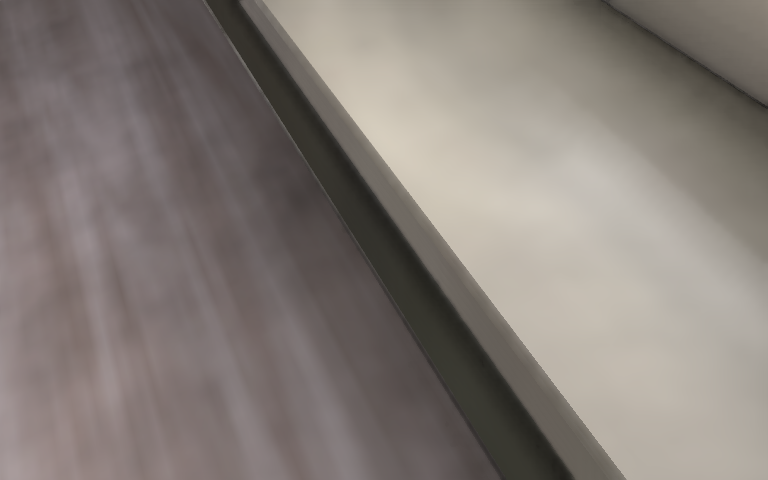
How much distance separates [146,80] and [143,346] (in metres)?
0.241

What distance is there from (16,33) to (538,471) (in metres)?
0.578

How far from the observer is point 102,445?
0.237m

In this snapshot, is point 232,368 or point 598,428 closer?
point 598,428

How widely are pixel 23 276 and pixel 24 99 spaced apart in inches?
7.26

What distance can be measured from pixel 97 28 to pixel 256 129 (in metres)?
0.226

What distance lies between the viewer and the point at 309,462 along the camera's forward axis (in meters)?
0.225

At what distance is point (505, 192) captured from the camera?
176mm

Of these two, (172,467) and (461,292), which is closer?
(461,292)

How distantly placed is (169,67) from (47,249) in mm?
184

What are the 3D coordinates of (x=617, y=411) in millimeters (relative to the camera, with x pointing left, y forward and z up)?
(-66, 132, -49)

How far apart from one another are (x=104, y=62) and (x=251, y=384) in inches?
13.10

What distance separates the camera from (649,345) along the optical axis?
14.2 centimetres

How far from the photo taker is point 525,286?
15.5 cm

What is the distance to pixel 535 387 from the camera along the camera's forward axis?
0.144m

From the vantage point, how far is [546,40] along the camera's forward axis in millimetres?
222

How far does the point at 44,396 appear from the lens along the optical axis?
252mm

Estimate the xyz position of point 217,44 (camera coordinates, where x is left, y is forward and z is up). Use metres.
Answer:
(0.147, 0.412, 0.172)

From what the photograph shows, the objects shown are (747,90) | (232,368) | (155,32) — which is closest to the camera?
(747,90)

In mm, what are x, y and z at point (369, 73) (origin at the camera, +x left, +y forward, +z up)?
(7, 219, 78)

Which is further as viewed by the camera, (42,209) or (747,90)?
(42,209)

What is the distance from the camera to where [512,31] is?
0.228 m

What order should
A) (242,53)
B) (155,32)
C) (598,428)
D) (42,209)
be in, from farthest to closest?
(242,53), (155,32), (42,209), (598,428)
